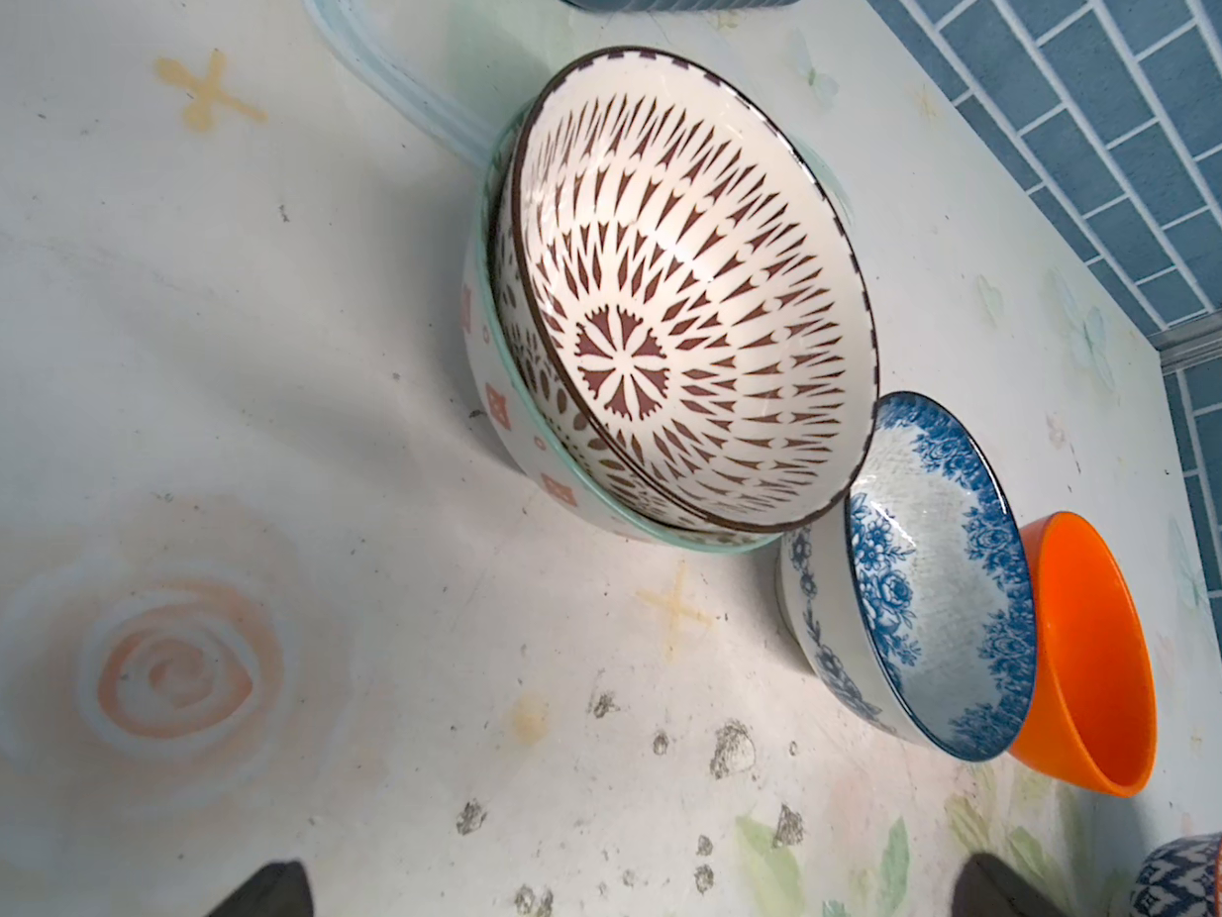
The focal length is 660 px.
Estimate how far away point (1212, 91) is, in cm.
52.3
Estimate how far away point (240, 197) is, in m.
0.167
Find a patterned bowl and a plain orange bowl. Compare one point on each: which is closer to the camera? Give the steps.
Patterned bowl: pixel (902, 575), depth ≈ 27.2 cm
Plain orange bowl: pixel (1107, 690), depth ≈ 30.2 cm
Compare the depths: 27.2 < 30.2
Closer to the camera: patterned bowl
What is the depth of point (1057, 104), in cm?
54.2
